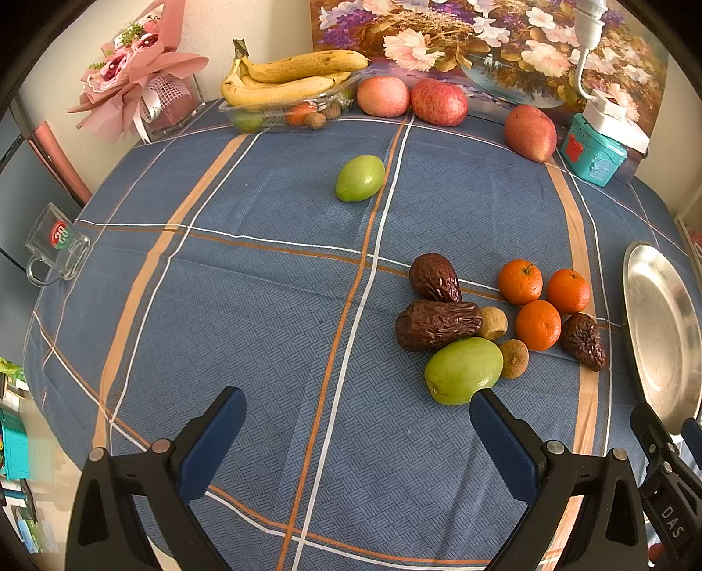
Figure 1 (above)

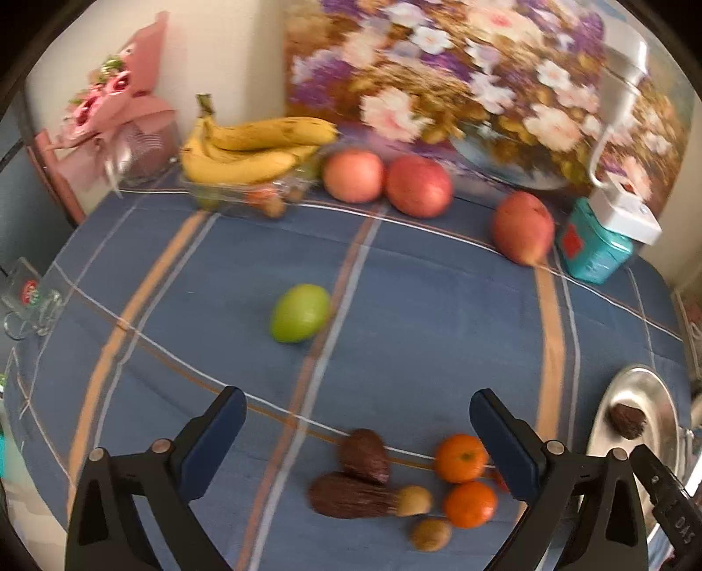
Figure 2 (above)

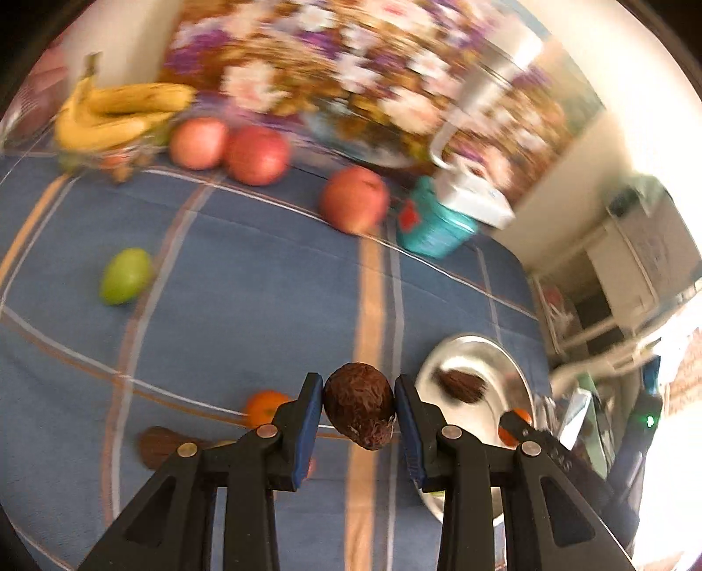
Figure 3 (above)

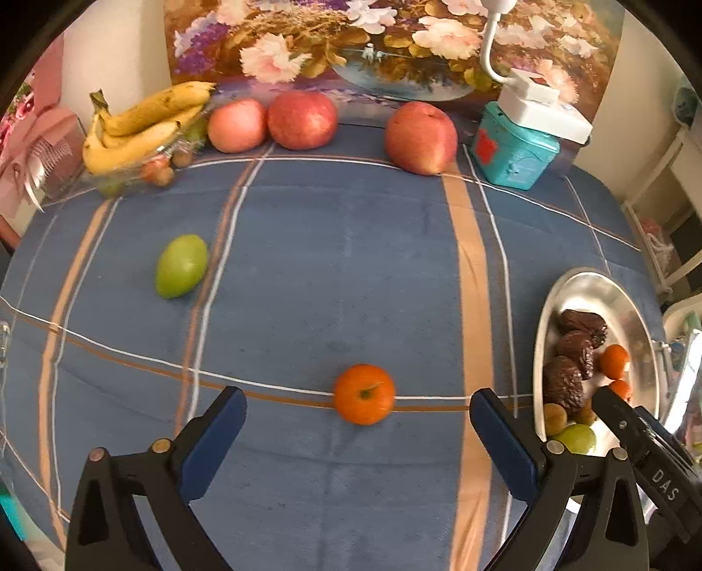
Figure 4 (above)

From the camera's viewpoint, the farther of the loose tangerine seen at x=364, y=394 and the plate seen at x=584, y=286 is the plate.
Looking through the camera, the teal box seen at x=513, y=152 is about 0.20 metres away.
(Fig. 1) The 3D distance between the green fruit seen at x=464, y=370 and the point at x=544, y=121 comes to 0.32 metres.
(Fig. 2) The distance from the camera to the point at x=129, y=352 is 0.20 metres.
